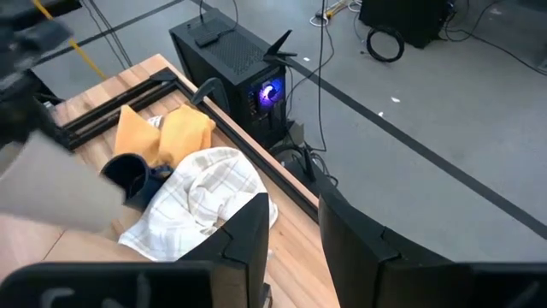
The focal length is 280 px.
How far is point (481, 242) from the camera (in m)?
1.357
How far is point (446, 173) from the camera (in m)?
1.560
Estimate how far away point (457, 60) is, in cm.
205.9
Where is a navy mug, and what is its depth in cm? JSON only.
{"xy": [139, 179], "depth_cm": 56.2}
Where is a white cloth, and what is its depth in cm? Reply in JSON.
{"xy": [214, 183], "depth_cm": 57.6}
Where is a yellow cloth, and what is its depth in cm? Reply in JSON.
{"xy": [164, 145], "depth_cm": 60.1}
